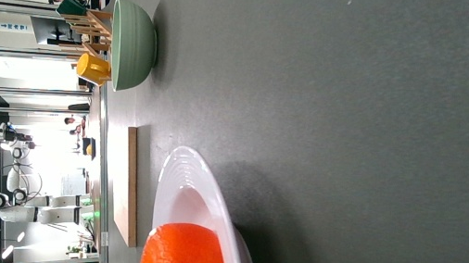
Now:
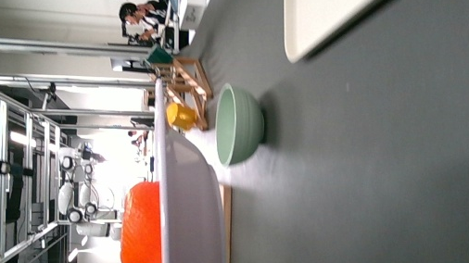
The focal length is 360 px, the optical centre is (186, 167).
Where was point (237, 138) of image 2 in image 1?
[123, 53]
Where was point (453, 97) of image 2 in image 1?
out of view
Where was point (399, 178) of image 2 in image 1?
[250, 15]
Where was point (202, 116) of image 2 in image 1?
hidden
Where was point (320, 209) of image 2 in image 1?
[194, 100]
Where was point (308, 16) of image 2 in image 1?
out of view
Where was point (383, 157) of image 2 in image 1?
[239, 2]
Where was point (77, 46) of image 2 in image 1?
out of view
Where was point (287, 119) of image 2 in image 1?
[172, 22]
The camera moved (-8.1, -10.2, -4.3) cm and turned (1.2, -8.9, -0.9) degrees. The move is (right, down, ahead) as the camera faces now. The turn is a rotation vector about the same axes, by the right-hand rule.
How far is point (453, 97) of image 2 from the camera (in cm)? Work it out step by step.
Match in image 1: out of view, so can't triangulate
Depth by eye ≈ 22.3 cm
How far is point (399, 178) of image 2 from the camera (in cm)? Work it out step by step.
Match in image 1: (250, 15)
Lens distortion: small
Without the rotation = (250, 15) rotated by (-1.2, 8.9, 0.9) degrees = (311, 19)
Parallax in y = 19 - 178 = -159 px
Pixels from centre = 19 - 167 = -148 px
Depth = (focal length · move down - pixels from centre · move ahead) / parallax = (360 · (-10.2) - (-148) · (-4.3)) / (-159) = (-3672 - 636.4) / (-159) = -4308.4 / (-159) = 27.1 cm
